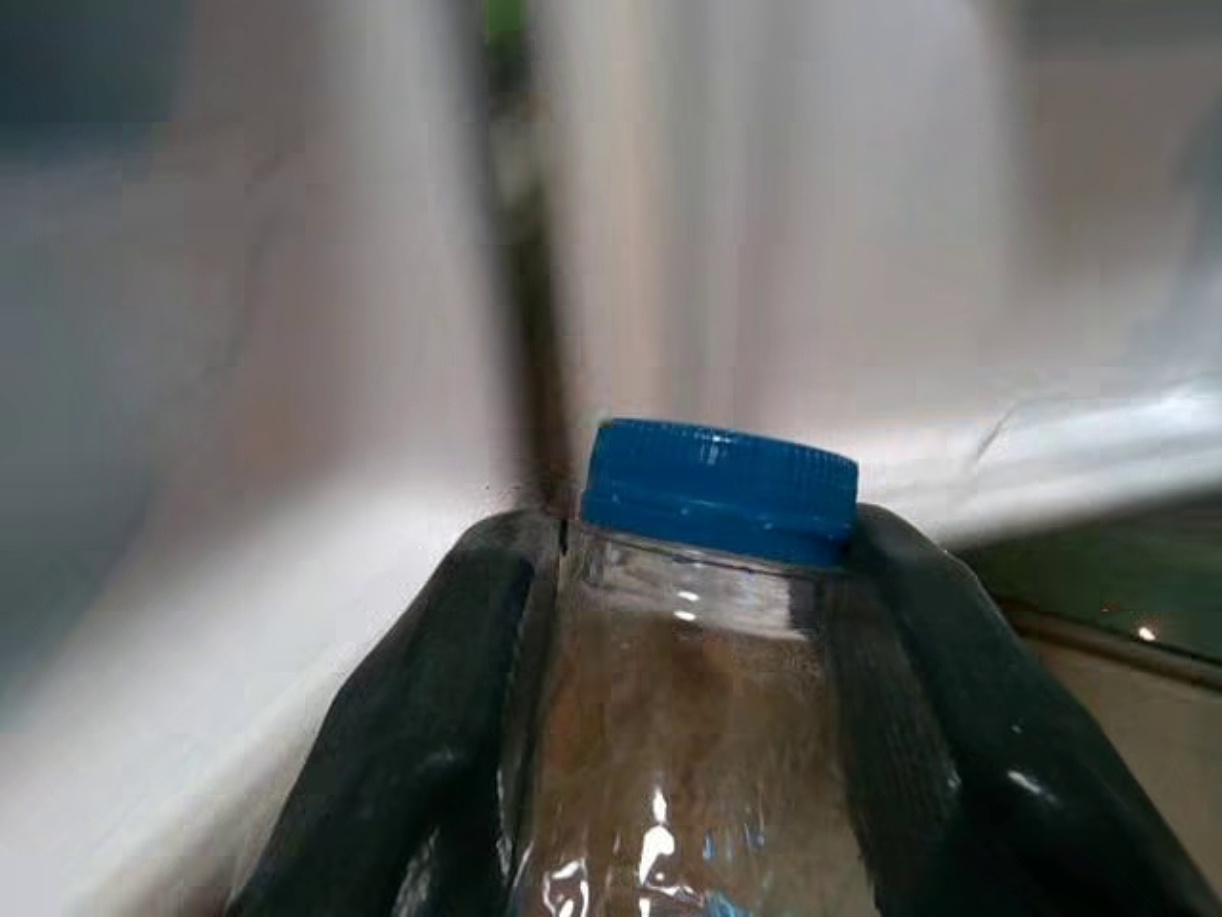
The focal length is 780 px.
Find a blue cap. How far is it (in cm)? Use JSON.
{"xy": [715, 488], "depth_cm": 8.4}
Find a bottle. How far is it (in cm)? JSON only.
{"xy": [690, 782], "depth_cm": 8.5}
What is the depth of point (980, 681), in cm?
6.3
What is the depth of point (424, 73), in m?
0.311
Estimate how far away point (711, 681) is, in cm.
8.6
